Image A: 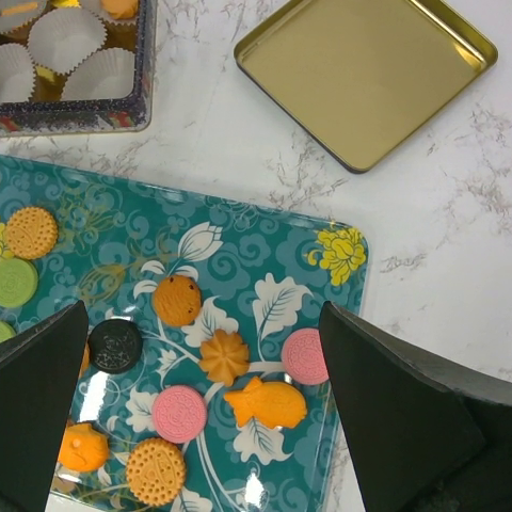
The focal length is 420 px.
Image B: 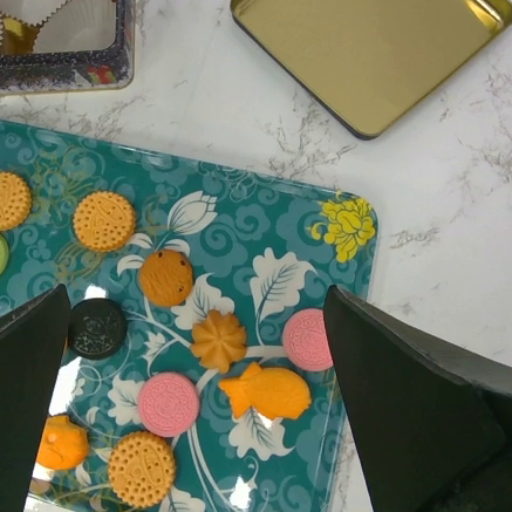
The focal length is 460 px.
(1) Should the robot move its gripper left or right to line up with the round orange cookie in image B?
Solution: left
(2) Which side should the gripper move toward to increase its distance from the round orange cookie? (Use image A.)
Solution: right
